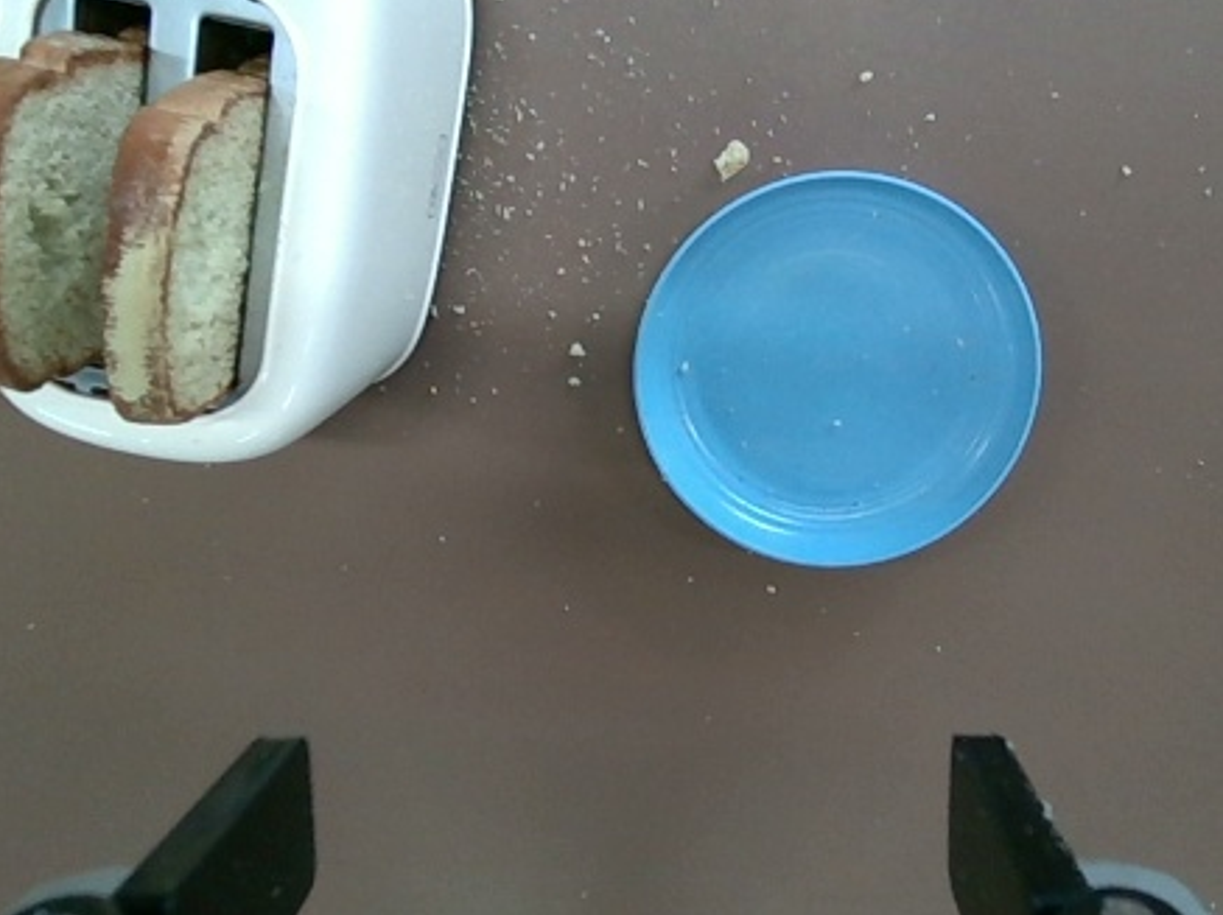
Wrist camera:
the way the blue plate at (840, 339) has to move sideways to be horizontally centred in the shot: left.
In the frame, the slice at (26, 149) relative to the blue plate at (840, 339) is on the left.
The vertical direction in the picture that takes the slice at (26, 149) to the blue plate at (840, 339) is down.
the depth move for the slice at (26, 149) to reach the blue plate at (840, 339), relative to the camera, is farther
